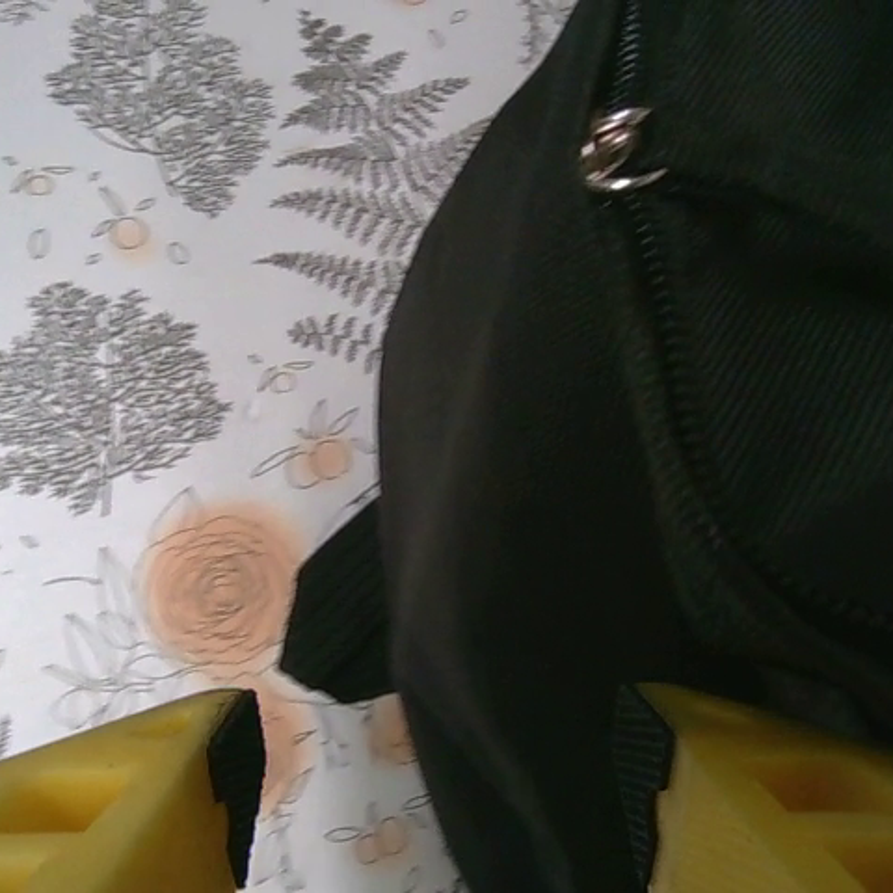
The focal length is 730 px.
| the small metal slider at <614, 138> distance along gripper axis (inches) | 0.7 |
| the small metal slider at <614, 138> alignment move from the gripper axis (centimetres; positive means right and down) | 1.9, -6.9 |
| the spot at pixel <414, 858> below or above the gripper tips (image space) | below |
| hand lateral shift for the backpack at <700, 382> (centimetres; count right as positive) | 2.6 |
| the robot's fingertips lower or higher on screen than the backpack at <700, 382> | lower |
